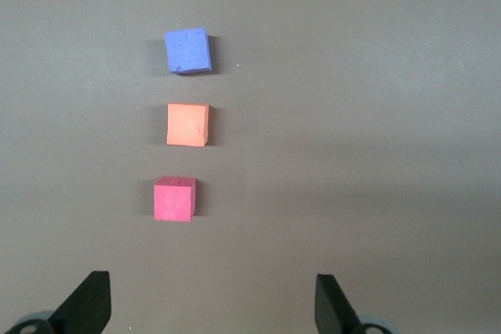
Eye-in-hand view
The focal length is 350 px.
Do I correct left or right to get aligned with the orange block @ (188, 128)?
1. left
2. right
1. left
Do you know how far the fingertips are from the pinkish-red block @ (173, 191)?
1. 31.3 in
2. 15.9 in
2. 15.9 in
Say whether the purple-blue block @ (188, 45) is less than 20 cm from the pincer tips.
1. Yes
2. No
2. No
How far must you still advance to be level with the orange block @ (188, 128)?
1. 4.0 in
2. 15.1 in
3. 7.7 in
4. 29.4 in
2. 15.1 in
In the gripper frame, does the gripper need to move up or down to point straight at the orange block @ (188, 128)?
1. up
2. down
1. up
